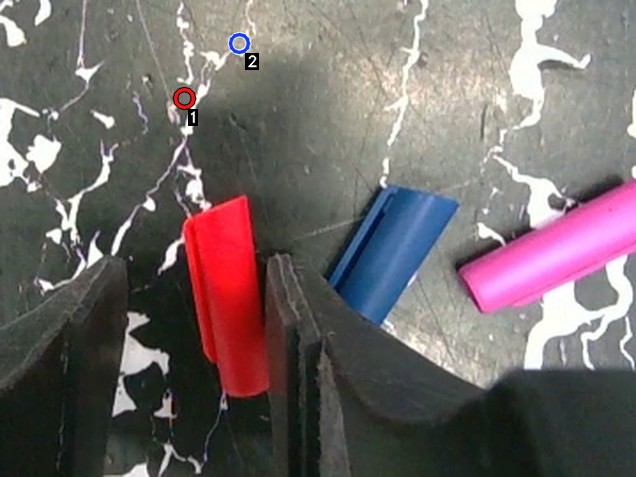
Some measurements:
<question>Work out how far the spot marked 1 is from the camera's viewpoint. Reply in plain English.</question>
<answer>It's about 0.145 m away.</answer>
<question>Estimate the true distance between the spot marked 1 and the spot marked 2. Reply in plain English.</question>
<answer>It's about 0.016 m.</answer>
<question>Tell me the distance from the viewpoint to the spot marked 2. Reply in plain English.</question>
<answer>Depth: 0.144 m.</answer>
